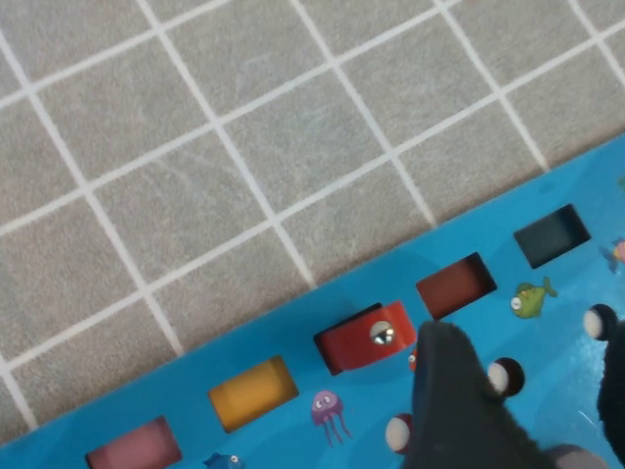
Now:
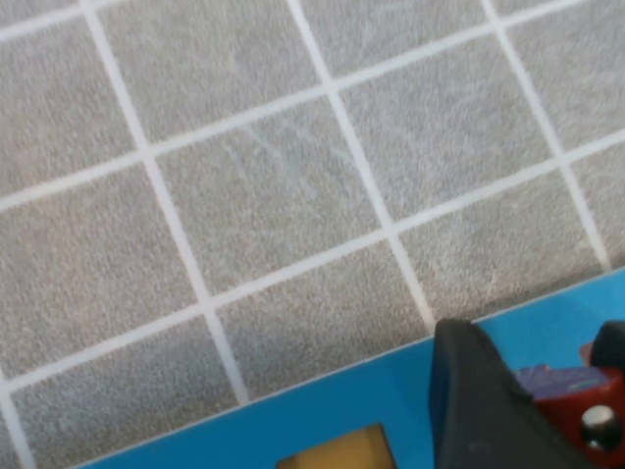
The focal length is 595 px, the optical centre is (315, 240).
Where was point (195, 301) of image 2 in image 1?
[136, 289]
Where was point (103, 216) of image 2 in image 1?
[61, 237]
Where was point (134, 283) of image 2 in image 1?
[89, 281]
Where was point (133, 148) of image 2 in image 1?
[76, 186]
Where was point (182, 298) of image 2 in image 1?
[127, 288]
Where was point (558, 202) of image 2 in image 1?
[393, 184]
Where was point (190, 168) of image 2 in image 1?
[121, 194]
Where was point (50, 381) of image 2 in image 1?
[38, 358]
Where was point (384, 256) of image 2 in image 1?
[271, 239]
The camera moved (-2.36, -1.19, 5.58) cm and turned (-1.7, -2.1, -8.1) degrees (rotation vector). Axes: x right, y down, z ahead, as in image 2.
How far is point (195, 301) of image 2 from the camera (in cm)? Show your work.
In image 1: (136, 289)
Lens distortion: small
With the camera's turn undone = (136, 289) rotated by (1.7, 2.1, 8.1) degrees = (156, 247)
Disparity in y = 247 - 301 = -54 px
Pixels from centre = 247 - 240 = 7 px
Depth = (focal length * move down - pixels from centre * move ahead) / disparity = (595 * (-1.19) - 7 * 5.58) / (-54) = (-708.05 - 39.06) / (-54) = -747.11 / (-54) = 13.8 cm
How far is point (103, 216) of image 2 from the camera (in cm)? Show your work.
In image 1: (61, 237)
Lens distortion: small
With the camera's turn undone = (61, 237) rotated by (1.7, 2.1, 8.1) degrees = (90, 186)
Disparity in y = 186 - 216 = -30 px
Pixels from centre = 186 - 240 = -54 px
Depth = (focal length * move down - pixels from centre * move ahead) / disparity = (595 * (-1.19) - (-54) * 5.58) / (-30) = (-708.05 - (-301.32)) / (-30) = -406.73 / (-30) = 13.6 cm
